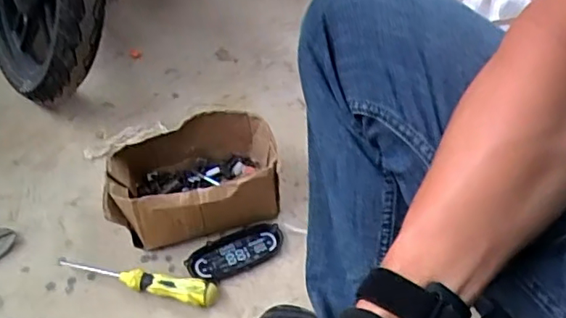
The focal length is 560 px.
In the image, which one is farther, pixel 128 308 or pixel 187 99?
pixel 187 99

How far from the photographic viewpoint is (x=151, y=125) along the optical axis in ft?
2.997

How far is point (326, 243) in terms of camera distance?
1.674 ft

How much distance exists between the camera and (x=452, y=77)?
0.385 metres

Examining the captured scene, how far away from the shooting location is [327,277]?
51.2cm

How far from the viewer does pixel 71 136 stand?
87.9 centimetres

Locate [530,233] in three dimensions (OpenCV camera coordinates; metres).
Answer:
(0.146, 0.044, 0.324)

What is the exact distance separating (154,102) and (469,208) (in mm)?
708

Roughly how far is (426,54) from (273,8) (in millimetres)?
821

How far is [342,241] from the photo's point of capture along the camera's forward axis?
46.7 centimetres

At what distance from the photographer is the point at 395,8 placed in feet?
1.296

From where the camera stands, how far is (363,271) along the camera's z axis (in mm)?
451

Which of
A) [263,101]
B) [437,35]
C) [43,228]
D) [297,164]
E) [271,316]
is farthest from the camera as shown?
[263,101]

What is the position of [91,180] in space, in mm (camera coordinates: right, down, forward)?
(-281, 32, 824)

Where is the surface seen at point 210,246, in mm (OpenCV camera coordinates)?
(-97, 118, 751)

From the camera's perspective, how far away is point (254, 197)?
0.726m

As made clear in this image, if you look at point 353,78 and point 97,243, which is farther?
point 97,243

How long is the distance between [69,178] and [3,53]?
28.0 cm

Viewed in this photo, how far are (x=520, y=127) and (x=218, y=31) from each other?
894 millimetres

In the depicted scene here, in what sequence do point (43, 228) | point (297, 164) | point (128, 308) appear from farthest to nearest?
1. point (297, 164)
2. point (43, 228)
3. point (128, 308)

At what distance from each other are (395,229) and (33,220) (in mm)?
561

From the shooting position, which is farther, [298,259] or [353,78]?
[298,259]

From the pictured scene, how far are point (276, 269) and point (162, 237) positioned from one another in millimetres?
154
